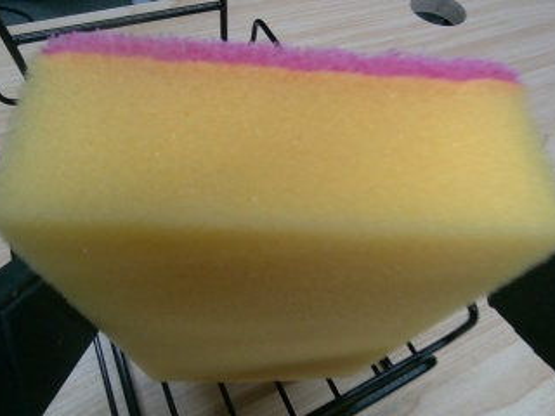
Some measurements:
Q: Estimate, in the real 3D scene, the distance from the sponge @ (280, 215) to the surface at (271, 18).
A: Looks like 12.0 in.
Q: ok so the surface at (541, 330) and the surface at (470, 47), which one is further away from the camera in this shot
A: That would be the surface at (470, 47).
